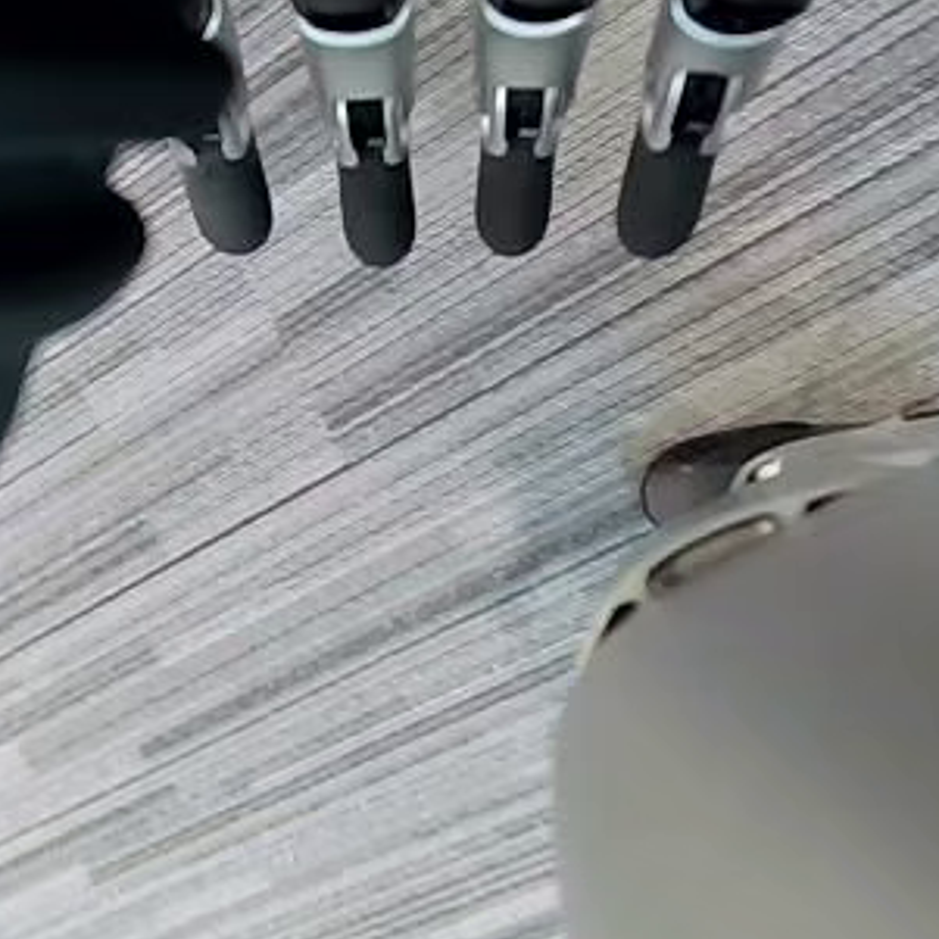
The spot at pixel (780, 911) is 453 mm above the floor.
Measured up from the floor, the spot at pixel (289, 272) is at 0 mm.
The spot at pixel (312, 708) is 0 mm above the floor.
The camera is 590 mm above the floor.
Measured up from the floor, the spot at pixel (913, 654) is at 428 mm.
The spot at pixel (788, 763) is 436 mm above the floor.
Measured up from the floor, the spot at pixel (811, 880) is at 452 mm.
